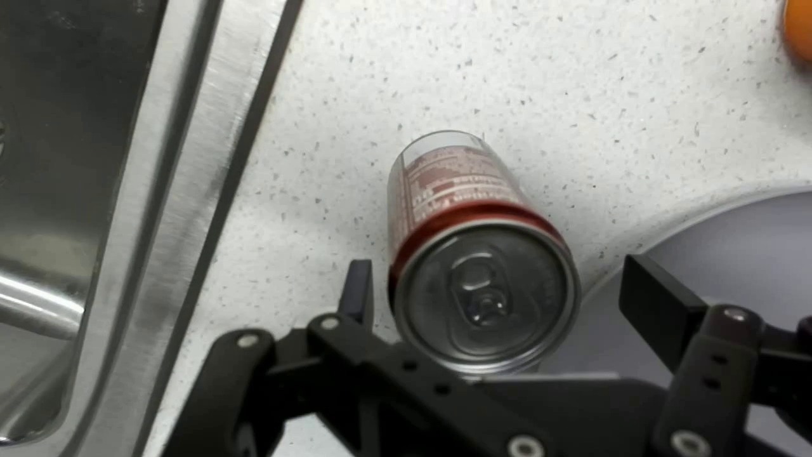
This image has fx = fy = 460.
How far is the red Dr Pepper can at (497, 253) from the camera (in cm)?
12.8
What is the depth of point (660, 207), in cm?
23.9
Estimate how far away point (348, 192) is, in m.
0.227
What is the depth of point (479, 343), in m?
0.140
